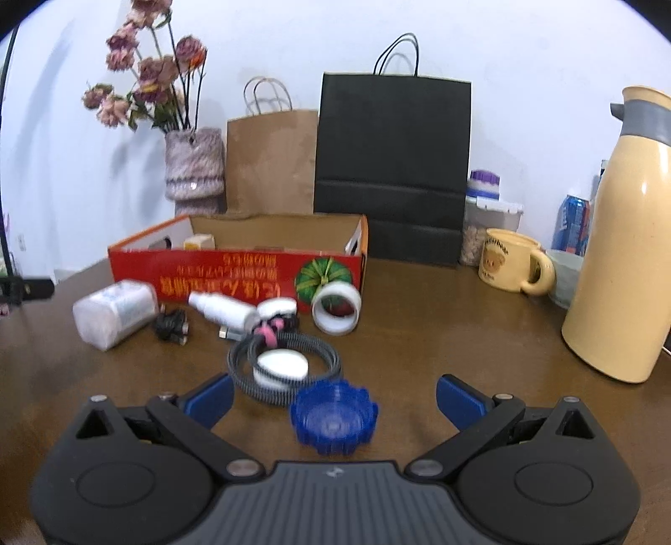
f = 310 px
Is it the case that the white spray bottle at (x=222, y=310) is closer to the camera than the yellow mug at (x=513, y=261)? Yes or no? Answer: yes
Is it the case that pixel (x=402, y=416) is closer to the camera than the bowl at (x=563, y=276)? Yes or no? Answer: yes
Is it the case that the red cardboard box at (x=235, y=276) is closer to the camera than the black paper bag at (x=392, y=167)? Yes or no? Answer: yes
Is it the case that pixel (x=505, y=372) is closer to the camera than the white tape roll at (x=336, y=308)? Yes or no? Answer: yes
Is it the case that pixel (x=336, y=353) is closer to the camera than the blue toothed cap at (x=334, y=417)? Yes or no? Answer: no
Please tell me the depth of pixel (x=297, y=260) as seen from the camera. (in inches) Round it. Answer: 12 inches
